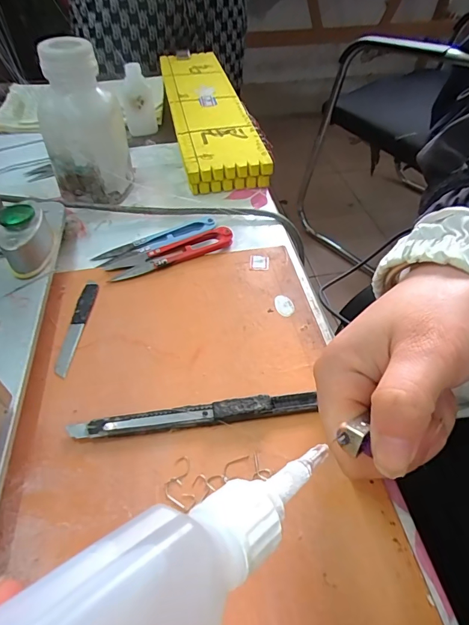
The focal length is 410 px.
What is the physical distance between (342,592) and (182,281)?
208mm

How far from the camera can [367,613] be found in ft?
0.540

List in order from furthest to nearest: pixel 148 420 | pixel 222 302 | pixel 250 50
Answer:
pixel 250 50 → pixel 222 302 → pixel 148 420

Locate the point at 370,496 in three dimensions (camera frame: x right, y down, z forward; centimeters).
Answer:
(6.5, 8.8, 19.5)

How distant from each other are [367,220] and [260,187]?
1.227 meters

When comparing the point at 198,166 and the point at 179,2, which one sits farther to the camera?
the point at 179,2

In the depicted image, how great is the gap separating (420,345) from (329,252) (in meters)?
1.228

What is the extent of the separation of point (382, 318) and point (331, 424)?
0.052 m

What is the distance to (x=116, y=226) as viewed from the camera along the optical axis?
1.154 ft

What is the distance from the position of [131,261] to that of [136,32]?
51.9 centimetres

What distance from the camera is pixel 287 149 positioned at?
1.454m

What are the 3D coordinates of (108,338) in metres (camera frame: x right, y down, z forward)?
(-0.081, 0.017, 0.262)

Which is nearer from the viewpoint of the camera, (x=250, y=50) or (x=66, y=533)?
(x=66, y=533)

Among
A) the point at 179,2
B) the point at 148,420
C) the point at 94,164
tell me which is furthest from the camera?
the point at 179,2

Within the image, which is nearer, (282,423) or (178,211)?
(282,423)

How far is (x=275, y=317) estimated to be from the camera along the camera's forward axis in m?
0.276

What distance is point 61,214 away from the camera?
328 mm

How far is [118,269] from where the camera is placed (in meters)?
0.306

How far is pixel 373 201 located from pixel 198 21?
1083 millimetres

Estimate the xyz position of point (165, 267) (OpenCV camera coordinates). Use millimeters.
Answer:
(-52, -34, 307)

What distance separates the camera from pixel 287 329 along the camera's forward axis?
10.53 inches

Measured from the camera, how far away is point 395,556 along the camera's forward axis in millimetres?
178

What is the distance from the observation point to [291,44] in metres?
1.583
